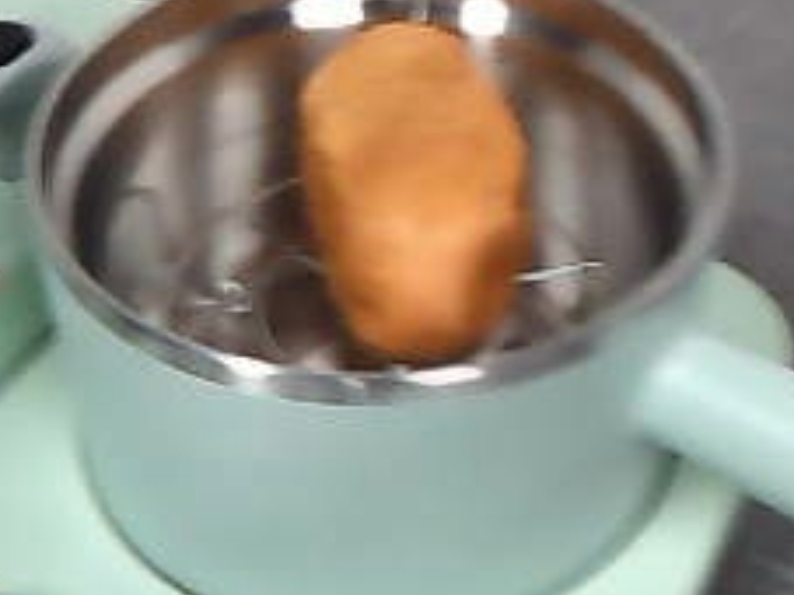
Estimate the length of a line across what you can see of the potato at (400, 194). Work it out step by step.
Real size ≈ 5.3 cm
Endpoints: (304, 200), (527, 187)
Apparent size = √((527 − 304)² + (200 − 187)²) = 223 px
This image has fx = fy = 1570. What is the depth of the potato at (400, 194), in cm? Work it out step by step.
Depth = focal length × real size / apparent size = 1570 × 5.3 / 223 = 37.3 cm
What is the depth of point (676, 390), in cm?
32.8
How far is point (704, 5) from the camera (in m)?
0.645
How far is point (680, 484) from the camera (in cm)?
38.7
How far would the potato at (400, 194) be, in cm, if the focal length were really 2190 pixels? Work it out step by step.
Depth = focal length × real size / apparent size = 2190 × 5.3 / 223 = 52.0 cm
